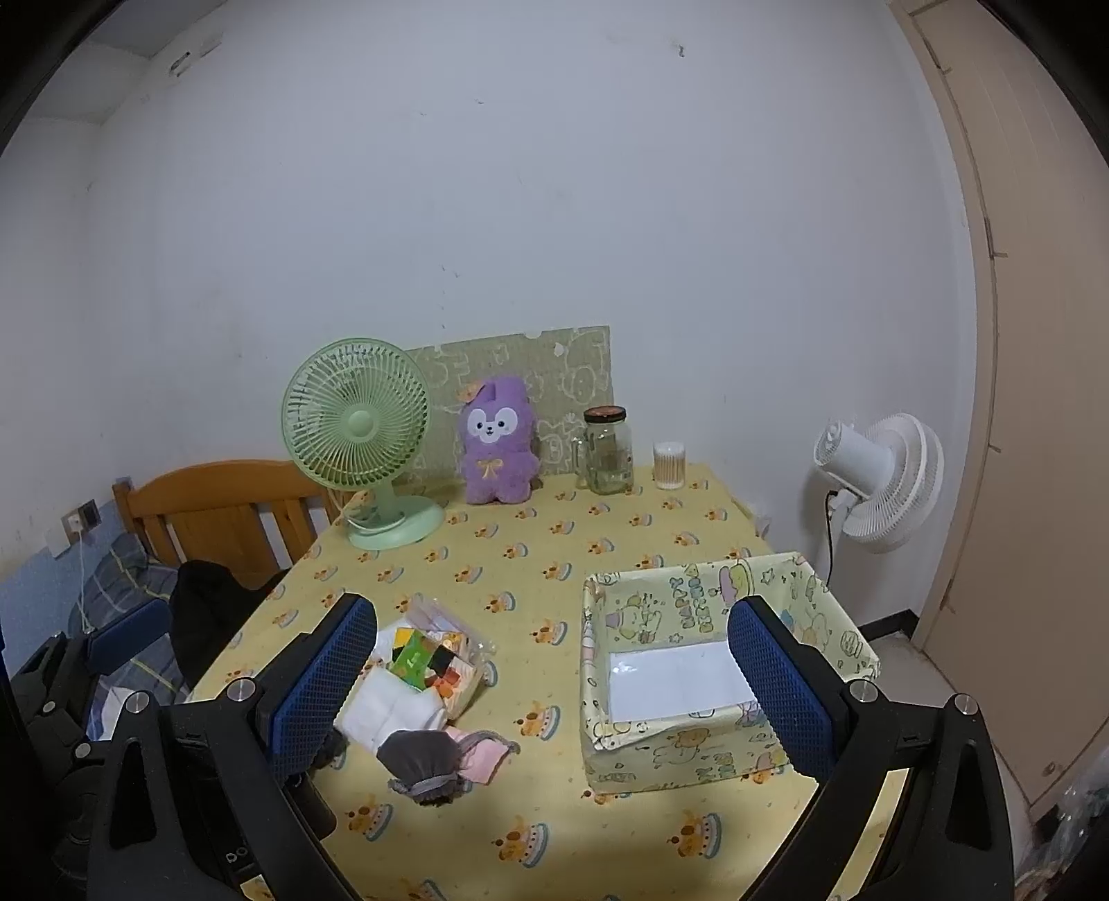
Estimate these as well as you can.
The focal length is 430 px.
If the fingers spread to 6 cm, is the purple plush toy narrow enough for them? no
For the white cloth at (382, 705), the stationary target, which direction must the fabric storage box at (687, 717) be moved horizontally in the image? left
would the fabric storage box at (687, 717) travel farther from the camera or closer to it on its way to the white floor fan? farther
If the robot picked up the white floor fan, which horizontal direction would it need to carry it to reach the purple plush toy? left
